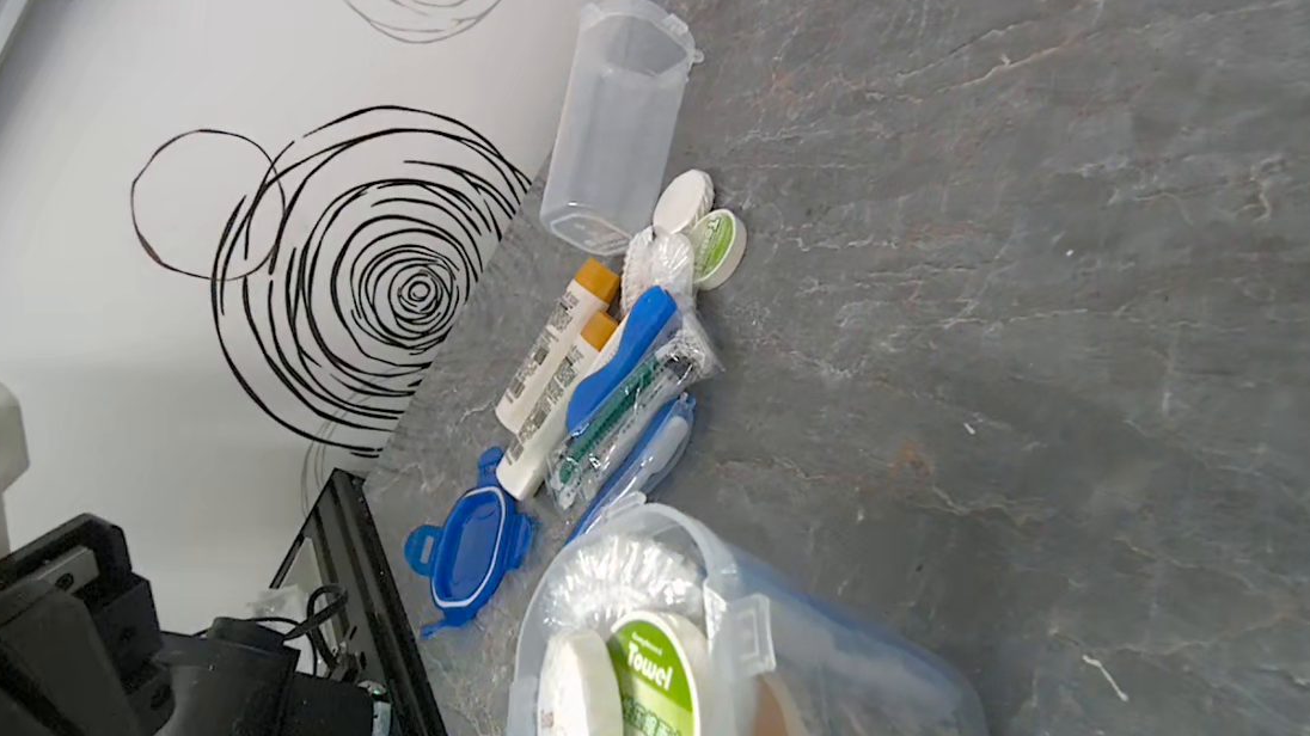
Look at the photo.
Q: How much jaw opening does the container @ x=634, y=42 require? A rough figure will do. Tell me briefly.
A: Somewhere near 0.07 metres.
Q: At what distance from the camera does the blue lid @ x=466, y=554 appear? A rough figure will do. Tell me briefly.
A: 0.54 metres or so.
Q: Tell me how far into the scene the container @ x=634, y=42 sits, measured from the camera. A rough figure will do. Answer in a sentence.
A: The container @ x=634, y=42 sits about 0.53 metres away.
